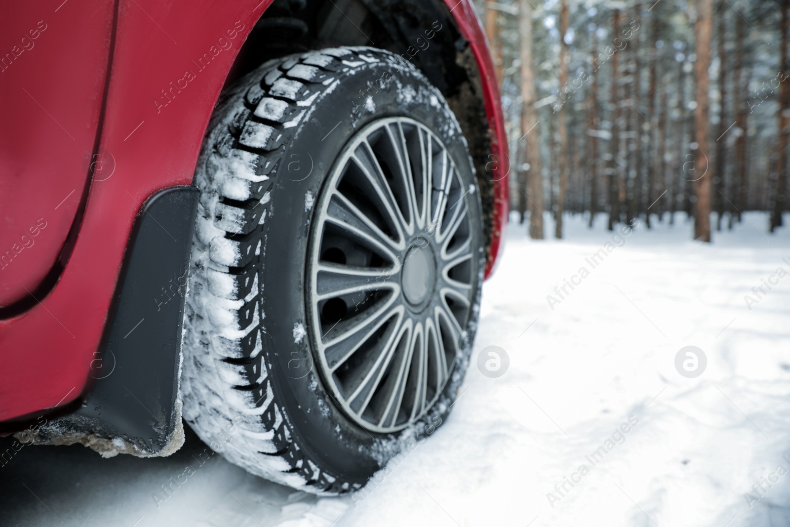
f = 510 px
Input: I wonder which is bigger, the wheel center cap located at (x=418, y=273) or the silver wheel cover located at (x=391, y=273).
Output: the silver wheel cover
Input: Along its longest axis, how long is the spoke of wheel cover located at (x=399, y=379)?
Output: 14.3 cm
